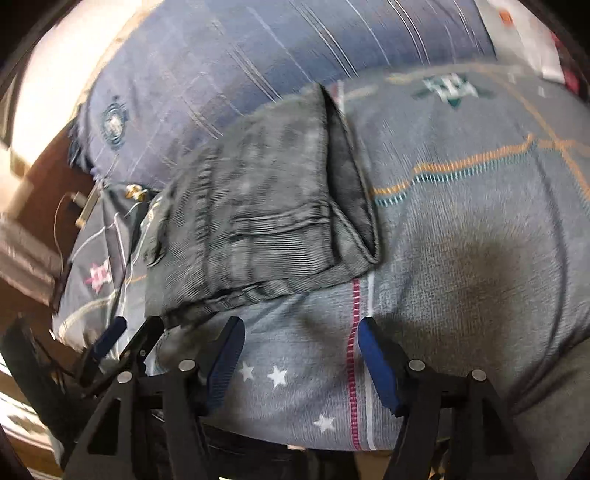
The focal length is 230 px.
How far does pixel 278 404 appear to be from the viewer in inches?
5.85

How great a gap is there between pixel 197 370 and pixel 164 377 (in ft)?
0.046

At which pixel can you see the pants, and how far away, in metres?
(266, 214), 0.147 metres

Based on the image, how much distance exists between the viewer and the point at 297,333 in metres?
0.158

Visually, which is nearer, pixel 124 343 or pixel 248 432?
pixel 248 432

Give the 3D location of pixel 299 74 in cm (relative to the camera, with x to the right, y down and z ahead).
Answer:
(0.3, -35.2, 32.7)

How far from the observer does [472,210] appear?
0.119 meters

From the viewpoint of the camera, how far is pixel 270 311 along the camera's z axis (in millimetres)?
173

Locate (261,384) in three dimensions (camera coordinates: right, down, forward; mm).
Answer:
(-29, 100, 159)

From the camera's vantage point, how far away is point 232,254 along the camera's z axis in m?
0.145

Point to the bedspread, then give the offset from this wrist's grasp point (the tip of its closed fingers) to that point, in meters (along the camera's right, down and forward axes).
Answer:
(461, 259), offset (0.102, -0.037, -0.013)

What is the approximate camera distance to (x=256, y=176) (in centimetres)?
16.2

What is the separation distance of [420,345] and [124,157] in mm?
766

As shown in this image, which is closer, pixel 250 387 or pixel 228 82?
pixel 250 387

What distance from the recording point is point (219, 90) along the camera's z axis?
13.91 inches

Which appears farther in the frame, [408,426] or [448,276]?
[448,276]

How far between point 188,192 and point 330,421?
0.219m

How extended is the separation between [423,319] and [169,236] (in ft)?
0.680

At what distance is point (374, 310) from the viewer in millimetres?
136
